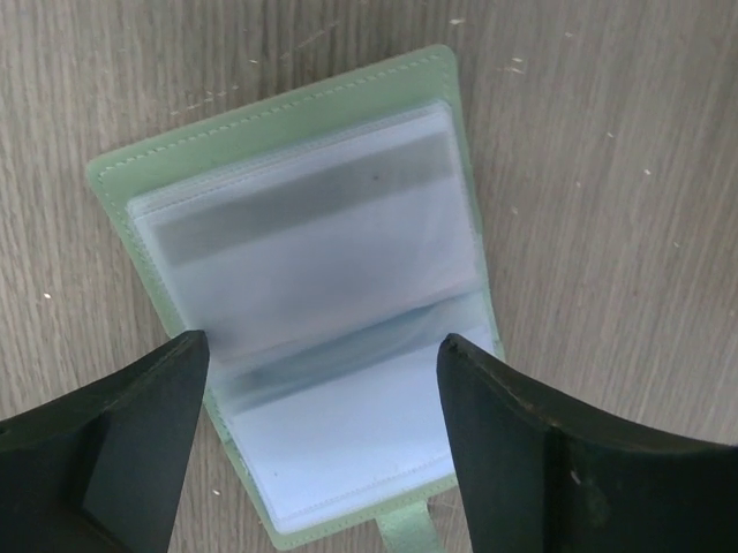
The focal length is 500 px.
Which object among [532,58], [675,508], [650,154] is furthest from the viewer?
[650,154]

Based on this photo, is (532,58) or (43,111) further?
(532,58)

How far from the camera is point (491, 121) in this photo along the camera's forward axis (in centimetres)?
15.7

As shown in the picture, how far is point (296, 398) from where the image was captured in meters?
0.164

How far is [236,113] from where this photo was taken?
0.137 meters

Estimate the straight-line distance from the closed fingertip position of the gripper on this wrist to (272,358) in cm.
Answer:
2.0

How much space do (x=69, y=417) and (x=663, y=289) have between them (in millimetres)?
201

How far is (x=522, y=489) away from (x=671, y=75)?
146mm

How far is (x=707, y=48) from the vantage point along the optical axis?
16.7 cm

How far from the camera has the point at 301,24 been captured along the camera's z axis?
0.134m

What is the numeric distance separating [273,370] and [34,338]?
74 millimetres

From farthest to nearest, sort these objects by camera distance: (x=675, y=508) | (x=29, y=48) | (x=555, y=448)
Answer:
(x=29, y=48) > (x=555, y=448) > (x=675, y=508)

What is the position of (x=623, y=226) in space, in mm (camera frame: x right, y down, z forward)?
(89, -18, 183)

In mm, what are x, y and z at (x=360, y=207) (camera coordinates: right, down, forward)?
(-3, -20, 147)

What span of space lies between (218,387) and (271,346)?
2.3 centimetres

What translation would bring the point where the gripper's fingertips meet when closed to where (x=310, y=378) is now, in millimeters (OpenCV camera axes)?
(-4, 14, 14)

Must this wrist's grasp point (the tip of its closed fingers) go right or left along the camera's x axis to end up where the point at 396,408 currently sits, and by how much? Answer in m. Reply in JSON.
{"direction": "right", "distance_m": 0.024}

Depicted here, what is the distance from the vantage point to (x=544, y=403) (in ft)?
0.300

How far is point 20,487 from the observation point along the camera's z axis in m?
0.057

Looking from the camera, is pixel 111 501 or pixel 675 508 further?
pixel 111 501

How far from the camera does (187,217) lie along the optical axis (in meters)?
0.143

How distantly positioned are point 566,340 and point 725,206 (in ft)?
0.242

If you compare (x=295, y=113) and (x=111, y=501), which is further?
(x=295, y=113)

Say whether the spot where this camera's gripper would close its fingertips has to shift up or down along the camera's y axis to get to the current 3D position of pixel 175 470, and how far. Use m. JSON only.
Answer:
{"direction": "down", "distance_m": 0.027}

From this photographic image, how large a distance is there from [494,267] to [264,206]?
81 millimetres

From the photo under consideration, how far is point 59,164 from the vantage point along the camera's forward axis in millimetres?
130

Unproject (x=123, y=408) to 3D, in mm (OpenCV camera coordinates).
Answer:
(-44, 24, 86)
